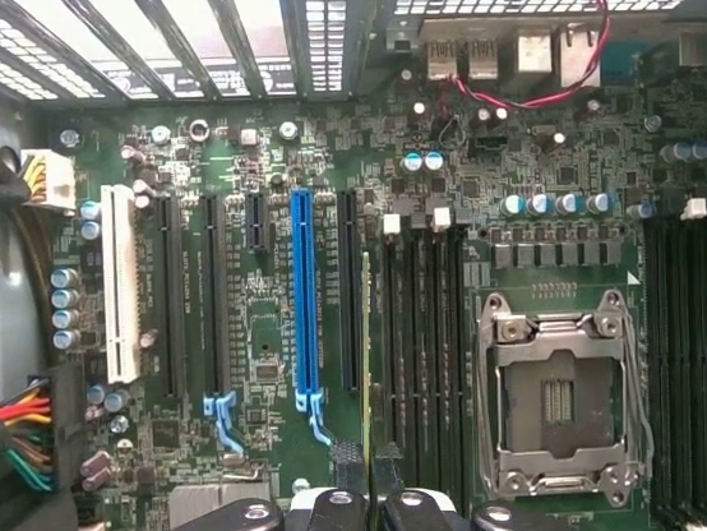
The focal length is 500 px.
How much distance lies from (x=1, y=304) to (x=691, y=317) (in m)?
0.31

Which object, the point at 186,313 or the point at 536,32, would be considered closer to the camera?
the point at 536,32

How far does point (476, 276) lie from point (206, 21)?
0.15 metres

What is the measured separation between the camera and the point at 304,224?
0.22 metres

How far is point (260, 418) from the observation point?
22.9 cm

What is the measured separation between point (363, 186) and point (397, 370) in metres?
0.09

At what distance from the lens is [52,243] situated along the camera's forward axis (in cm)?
22.6

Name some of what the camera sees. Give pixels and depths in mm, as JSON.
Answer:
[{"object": "empty socket", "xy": [555, 401], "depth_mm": 235}]

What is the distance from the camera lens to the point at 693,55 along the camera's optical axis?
218 mm

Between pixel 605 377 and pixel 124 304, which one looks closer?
pixel 124 304

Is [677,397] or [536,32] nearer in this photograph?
[536,32]

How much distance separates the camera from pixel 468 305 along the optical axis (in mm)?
235

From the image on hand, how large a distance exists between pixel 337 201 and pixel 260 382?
0.297ft

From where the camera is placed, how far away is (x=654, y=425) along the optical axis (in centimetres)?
23.6

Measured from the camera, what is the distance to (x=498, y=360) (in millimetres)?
229

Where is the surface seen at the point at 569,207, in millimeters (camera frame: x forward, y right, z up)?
(230, 98, 26)

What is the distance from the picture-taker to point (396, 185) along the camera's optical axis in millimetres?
234

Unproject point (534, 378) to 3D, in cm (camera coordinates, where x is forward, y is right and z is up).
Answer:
(23.4, 8.4, -5.3)
